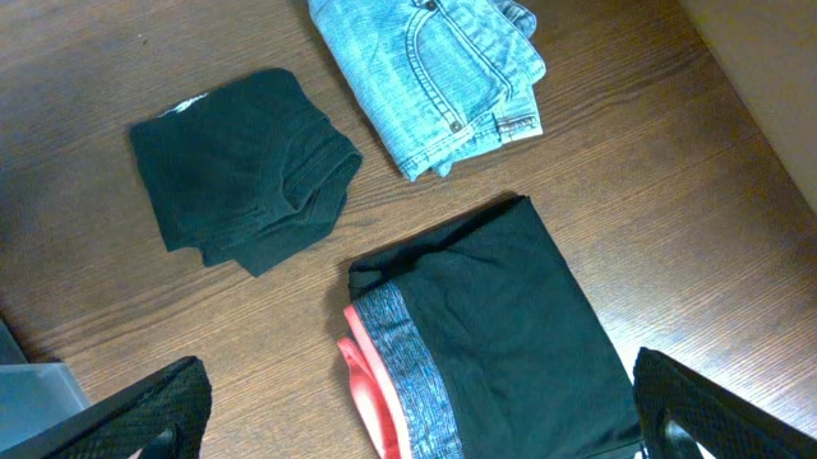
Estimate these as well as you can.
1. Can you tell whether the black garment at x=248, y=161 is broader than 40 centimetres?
Nope.
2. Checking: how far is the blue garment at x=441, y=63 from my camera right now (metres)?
Approx. 0.350 metres.
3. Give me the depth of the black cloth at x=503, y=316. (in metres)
Approx. 0.335 metres.
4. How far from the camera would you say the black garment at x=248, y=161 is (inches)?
Approx. 13.2 inches.
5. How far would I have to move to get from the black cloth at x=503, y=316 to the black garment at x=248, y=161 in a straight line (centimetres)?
Approx. 24.2 centimetres.
